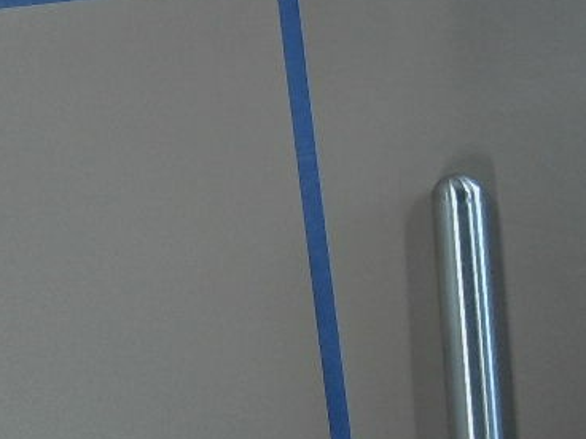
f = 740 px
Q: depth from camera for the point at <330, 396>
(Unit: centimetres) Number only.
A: 36.7
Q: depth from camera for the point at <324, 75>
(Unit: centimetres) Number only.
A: 35.8
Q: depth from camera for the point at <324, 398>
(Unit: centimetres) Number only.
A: 36.7
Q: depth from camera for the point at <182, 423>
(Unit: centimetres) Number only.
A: 36.3
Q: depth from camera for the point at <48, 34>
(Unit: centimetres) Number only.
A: 34.7
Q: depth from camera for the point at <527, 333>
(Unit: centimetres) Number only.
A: 37.2
